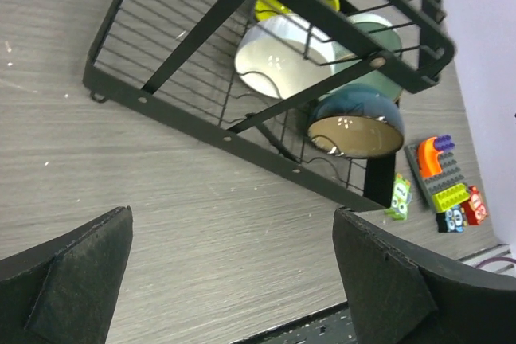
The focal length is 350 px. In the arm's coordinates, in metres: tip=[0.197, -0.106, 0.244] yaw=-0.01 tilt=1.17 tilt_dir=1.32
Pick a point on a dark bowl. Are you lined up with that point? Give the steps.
Dark bowl: at (348, 137)
Where the gripper would land if lowered straight down: (116, 235)
Gap right in the picture ≈ 0.297 m
Gap up in the picture ≈ 0.143 m
Picture right, in the arm's axes = (cos(yaw), sin(yaw)) = (cos(-0.01), sin(-0.01)) = (1.000, -0.010)
Picture up, in the arm's axes = (-sin(yaw), cos(yaw)) = (0.010, 1.000)
Move = gap right · picture right + gap up · picture up = 0.297 · (1.000, -0.010) + 0.143 · (0.010, 1.000) = (0.298, 0.140) m
Target = tip + move = (0.197, -0.106) + (0.298, 0.140) = (0.495, 0.034) m
Distance to move = √(0.298² + 0.140²) = 0.329 m
Lined up (within 0.02 m)? 0.329 ≥ 0.02, so no
